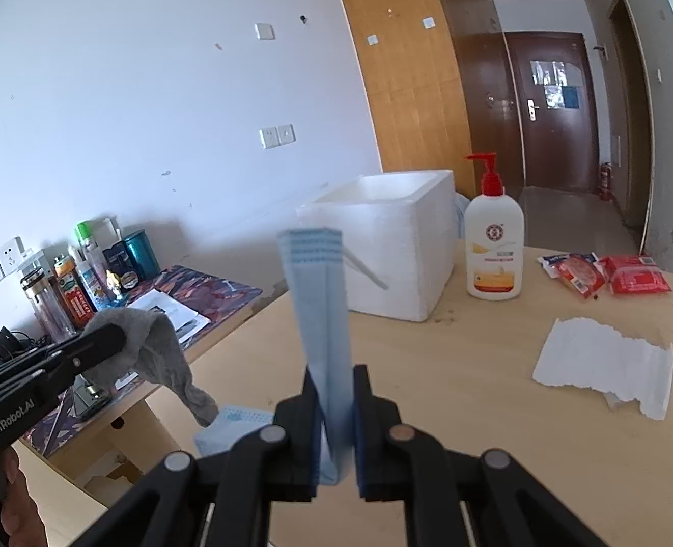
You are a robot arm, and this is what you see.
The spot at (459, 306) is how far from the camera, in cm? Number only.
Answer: 39.8
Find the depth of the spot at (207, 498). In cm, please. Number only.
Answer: 5.8
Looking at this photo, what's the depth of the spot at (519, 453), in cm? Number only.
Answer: 19.4
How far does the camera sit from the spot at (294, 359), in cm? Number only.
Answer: 37.8
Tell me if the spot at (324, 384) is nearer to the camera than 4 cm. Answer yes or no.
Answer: no
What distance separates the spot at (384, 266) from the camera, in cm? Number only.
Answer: 37.3
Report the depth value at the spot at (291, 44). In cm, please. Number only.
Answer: 117.3
